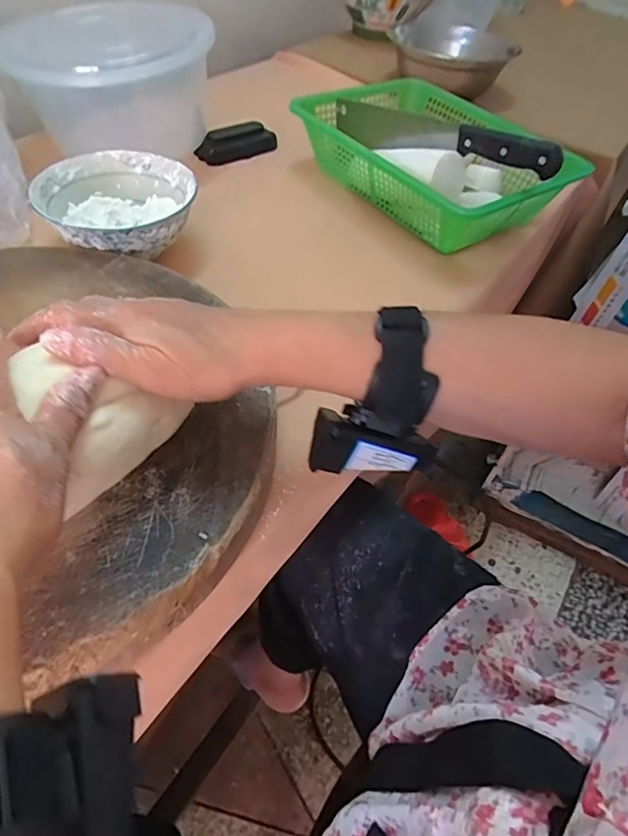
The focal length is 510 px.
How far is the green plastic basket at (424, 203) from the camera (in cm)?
61.2
